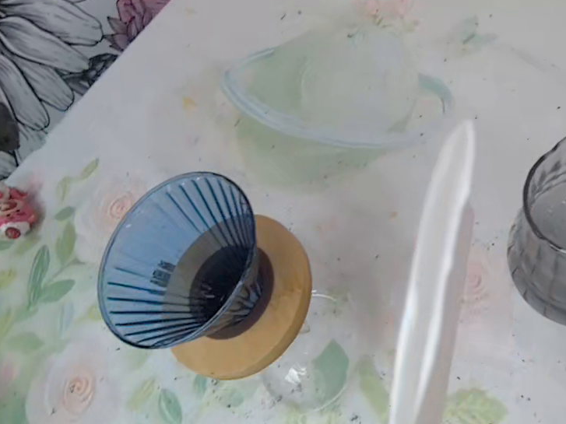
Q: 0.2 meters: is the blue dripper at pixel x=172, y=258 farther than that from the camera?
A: Yes
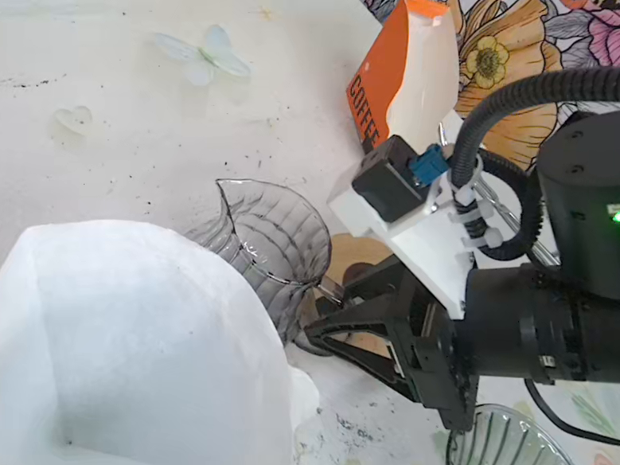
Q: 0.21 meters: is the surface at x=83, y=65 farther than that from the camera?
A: Yes
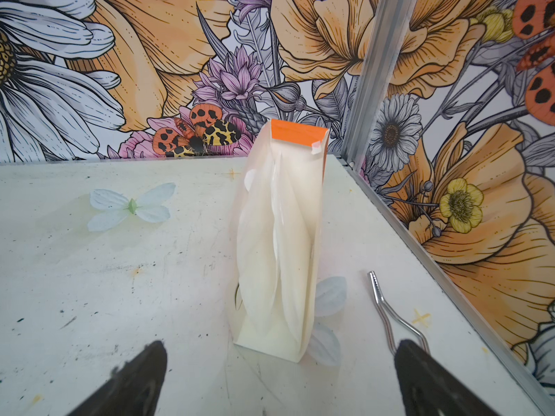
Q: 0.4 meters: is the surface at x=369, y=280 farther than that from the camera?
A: No
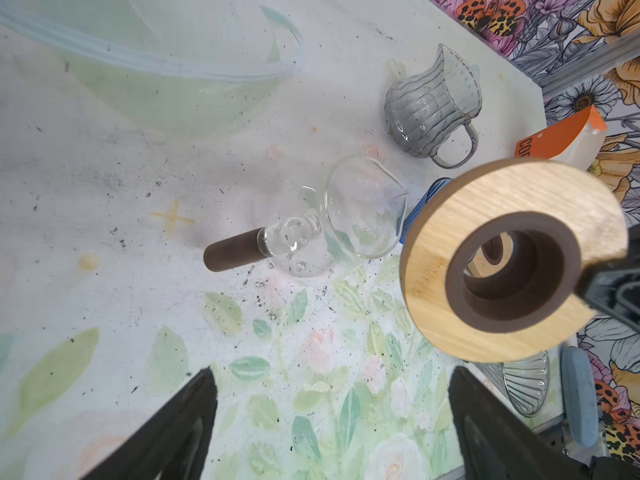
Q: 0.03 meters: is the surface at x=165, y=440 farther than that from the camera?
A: Yes
